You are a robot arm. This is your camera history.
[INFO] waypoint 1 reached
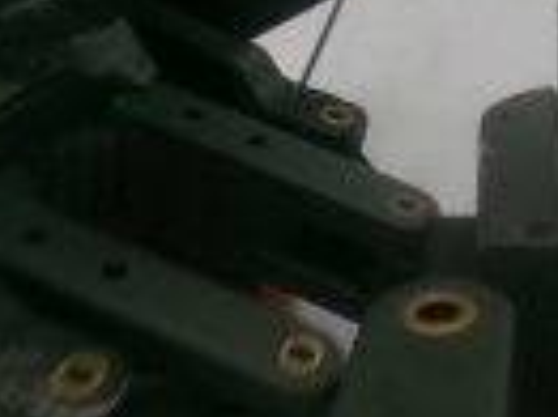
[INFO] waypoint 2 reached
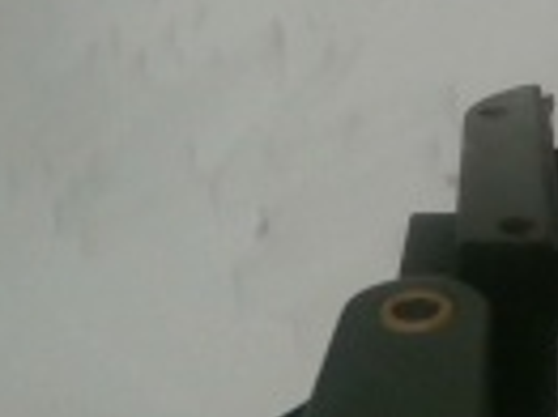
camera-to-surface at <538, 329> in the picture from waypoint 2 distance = 8 centimeters
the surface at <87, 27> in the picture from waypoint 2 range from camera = 22 centimeters
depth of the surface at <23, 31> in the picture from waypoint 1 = 11 centimeters
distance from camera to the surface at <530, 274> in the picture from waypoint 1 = 9 centimeters
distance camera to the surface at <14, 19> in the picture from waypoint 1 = 11 centimeters
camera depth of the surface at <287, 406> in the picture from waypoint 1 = 8 centimeters
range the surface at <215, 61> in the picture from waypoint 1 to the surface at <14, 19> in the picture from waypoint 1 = 5 centimeters
